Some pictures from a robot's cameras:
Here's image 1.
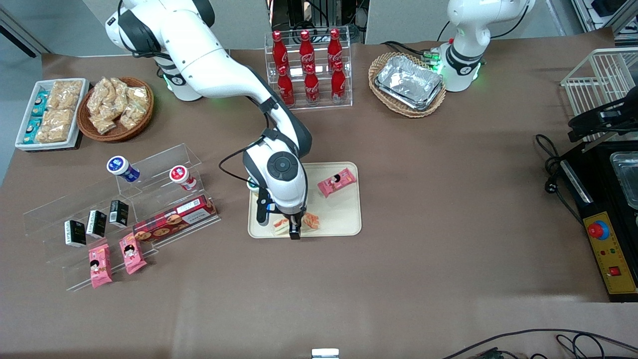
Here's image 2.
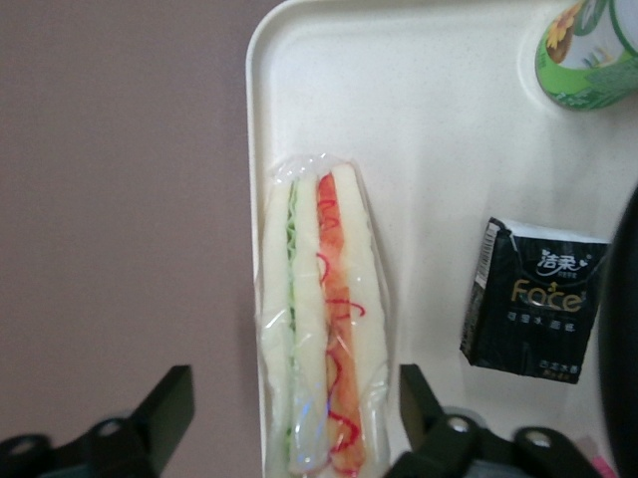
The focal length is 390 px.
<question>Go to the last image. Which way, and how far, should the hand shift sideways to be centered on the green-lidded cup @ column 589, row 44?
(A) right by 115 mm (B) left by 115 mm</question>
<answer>A</answer>
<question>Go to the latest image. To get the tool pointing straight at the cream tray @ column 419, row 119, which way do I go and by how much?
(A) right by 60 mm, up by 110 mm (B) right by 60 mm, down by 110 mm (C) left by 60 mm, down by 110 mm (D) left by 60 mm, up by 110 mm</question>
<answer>A</answer>
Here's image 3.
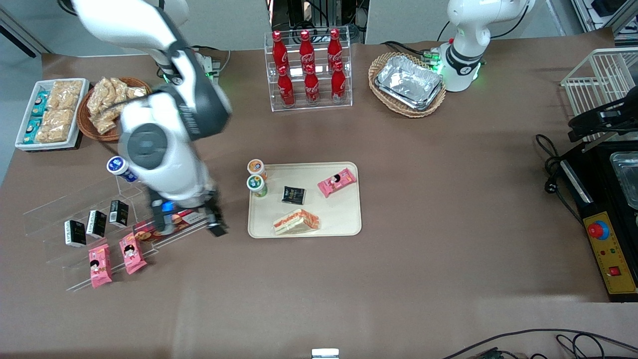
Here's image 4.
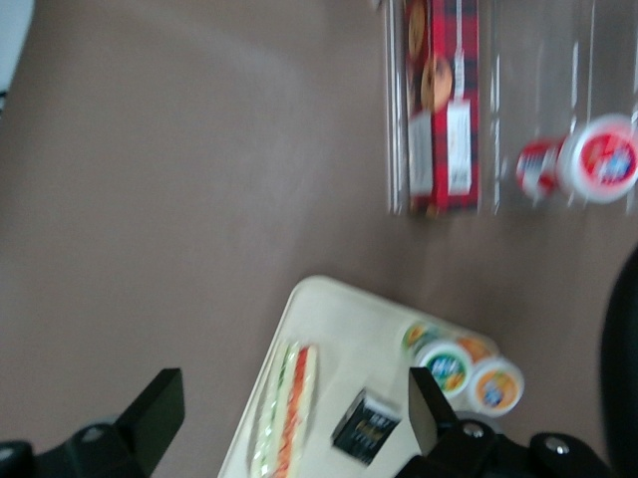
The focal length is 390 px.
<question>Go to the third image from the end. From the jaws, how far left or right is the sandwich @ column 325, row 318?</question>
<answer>Right by 11 mm</answer>
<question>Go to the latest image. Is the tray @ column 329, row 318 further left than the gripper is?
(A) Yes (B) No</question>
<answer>B</answer>
